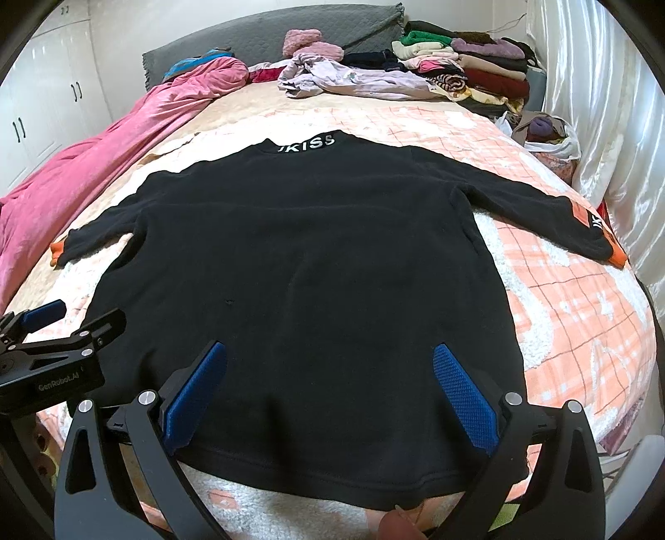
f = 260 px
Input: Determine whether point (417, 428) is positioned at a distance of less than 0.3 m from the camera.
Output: Yep
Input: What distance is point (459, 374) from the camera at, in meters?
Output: About 0.085 m
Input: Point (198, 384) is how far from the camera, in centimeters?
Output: About 7.9 cm
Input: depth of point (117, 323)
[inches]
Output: About 5.1 in
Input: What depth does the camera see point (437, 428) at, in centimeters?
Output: About 12.2 cm
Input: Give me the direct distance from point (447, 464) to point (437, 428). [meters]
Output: About 0.025 m
